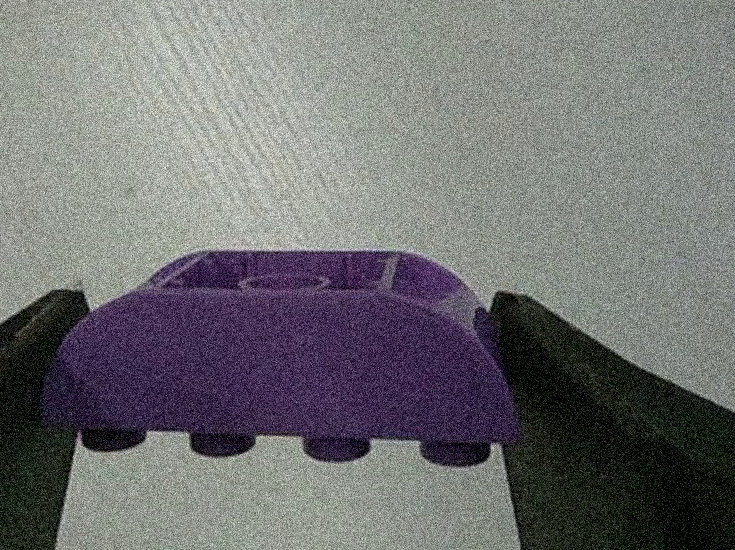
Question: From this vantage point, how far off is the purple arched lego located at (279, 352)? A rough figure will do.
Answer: I'd estimate 11 cm.

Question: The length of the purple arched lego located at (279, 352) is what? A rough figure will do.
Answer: Maybe 6 cm.

